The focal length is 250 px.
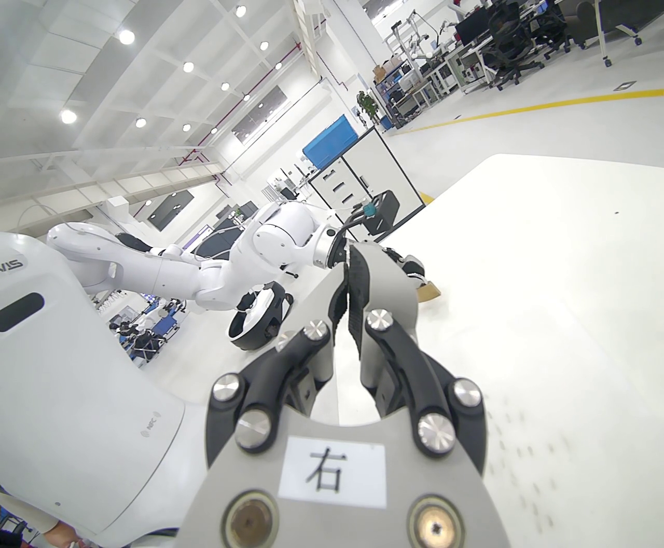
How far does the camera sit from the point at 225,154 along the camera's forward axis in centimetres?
610.5

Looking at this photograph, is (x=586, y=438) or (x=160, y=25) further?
(x=160, y=25)

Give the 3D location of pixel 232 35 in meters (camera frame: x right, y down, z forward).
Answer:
(-1.814, -3.930, 4.165)

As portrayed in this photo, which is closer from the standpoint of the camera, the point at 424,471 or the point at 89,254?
the point at 424,471

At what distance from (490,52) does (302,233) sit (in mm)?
4799

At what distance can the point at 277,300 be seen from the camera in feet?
8.081

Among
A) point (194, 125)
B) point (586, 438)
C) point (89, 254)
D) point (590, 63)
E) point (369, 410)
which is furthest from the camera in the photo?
point (194, 125)

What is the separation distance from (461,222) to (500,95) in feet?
13.613

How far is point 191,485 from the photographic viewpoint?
12.74 inches

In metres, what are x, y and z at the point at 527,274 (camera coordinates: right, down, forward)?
(0.267, 0.024, 0.334)

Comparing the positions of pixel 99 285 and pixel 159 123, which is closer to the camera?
pixel 99 285

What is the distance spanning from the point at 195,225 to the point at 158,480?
6.505 metres

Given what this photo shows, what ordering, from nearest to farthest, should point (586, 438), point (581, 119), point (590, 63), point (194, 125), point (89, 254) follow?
point (586, 438) < point (89, 254) < point (581, 119) < point (590, 63) < point (194, 125)

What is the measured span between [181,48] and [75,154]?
2.339 m

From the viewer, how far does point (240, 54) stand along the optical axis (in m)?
4.762

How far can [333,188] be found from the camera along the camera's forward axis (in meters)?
2.313

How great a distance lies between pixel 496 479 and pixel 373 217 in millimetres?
312

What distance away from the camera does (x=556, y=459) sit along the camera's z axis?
0.606ft

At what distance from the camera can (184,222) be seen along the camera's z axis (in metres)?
5.852

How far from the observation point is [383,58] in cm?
495.2

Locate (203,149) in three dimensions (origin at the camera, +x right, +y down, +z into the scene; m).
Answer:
(-3.185, -2.639, 5.900)

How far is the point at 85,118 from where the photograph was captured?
3250 millimetres

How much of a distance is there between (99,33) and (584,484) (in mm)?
4605
